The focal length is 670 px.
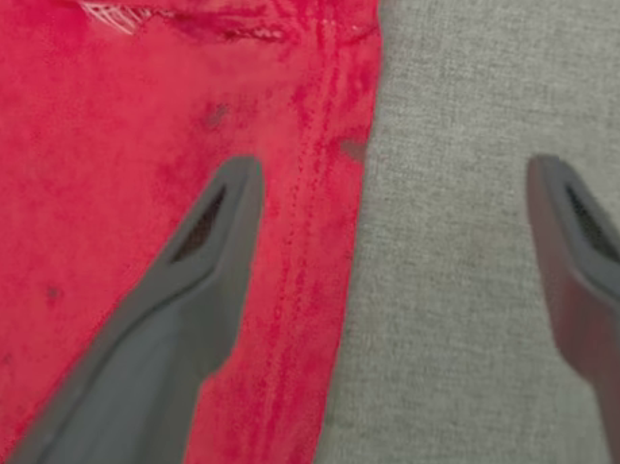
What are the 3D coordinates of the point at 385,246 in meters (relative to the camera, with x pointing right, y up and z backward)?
(0.021, -0.004, -0.183)

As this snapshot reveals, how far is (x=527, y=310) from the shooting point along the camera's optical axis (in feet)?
0.59

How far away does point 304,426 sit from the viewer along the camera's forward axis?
0.18m

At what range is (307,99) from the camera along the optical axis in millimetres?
180

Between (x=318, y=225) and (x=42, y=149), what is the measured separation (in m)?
0.08

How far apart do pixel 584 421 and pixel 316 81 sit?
0.387 feet

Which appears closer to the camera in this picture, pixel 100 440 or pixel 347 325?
pixel 100 440

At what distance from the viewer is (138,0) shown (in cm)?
17.9

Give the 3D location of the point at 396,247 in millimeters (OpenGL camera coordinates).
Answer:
(24, -4, -182)

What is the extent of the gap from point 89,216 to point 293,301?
0.189ft

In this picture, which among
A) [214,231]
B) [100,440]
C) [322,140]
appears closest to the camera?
[100,440]

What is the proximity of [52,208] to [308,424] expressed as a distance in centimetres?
8.7

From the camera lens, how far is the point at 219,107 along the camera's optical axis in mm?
181

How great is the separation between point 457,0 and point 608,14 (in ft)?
0.16

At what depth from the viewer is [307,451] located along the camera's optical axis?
17.7cm

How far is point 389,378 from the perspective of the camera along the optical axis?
18.0 cm

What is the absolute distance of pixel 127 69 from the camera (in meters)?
0.18

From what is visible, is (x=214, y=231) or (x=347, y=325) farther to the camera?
(x=347, y=325)

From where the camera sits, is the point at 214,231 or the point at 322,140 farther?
the point at 322,140

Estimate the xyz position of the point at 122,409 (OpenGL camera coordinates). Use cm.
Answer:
(-1.9, -1.8, -7.2)

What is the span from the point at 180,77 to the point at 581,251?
0.424 ft

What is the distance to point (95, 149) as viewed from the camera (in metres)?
0.18

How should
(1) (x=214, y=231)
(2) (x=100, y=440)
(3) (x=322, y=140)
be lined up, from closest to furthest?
(2) (x=100, y=440) → (1) (x=214, y=231) → (3) (x=322, y=140)
